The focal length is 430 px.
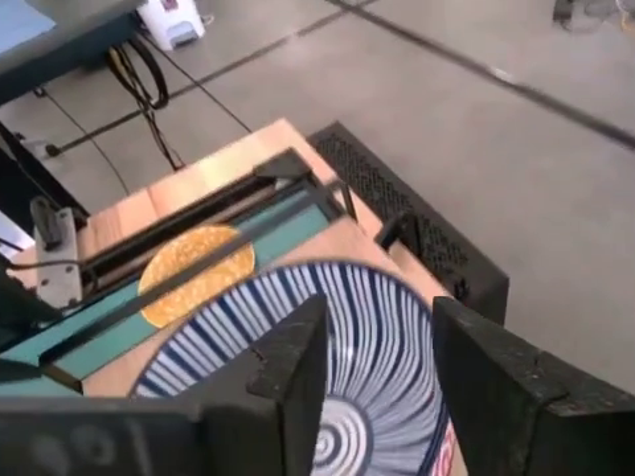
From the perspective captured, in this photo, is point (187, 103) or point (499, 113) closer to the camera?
point (499, 113)

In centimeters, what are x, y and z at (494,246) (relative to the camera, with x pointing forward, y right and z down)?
(138.9, 58.5, 2.8)

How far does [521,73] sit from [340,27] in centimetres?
120.4

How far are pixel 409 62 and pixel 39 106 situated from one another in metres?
2.333

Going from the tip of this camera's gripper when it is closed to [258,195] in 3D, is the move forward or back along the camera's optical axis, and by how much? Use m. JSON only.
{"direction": "forward", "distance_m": 0.450}

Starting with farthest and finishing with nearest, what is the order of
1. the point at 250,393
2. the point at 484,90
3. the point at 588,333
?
the point at 484,90, the point at 588,333, the point at 250,393

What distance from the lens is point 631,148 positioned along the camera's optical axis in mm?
1509

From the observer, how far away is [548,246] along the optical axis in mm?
1338

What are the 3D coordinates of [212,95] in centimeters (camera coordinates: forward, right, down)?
(244.0, -58.5, -79.7)

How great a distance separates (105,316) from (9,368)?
0.200m

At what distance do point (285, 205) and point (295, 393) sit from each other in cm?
45.7

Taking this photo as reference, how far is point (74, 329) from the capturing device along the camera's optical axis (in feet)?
1.586

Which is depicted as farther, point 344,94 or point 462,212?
point 344,94

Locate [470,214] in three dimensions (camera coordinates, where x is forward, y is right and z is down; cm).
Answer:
(149.5, 54.3, -8.2)

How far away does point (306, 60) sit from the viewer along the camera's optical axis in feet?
8.149

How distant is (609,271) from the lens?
1234 millimetres

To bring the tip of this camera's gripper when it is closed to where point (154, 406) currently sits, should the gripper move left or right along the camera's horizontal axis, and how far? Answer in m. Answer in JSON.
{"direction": "left", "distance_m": 0.030}

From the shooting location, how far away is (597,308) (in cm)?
117.3

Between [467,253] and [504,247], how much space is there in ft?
2.331

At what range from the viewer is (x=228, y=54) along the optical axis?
2.698 metres

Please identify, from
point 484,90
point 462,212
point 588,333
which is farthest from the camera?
point 484,90

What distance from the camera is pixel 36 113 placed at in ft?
9.076

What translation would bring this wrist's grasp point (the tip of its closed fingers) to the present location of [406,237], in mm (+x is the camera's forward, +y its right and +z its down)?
(344, 79, -20)

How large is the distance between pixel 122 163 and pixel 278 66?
39.98 inches

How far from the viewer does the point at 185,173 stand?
0.633 metres

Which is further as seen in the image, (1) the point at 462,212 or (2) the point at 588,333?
(1) the point at 462,212

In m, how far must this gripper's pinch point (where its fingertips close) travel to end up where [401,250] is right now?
0.337
